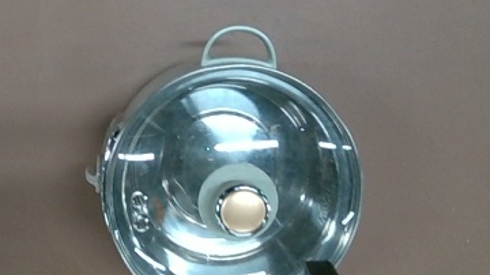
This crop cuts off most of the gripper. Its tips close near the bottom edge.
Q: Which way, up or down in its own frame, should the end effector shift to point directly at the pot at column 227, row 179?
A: down
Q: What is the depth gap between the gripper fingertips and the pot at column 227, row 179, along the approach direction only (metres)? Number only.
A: 0.285
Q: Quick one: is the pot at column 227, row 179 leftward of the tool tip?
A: no
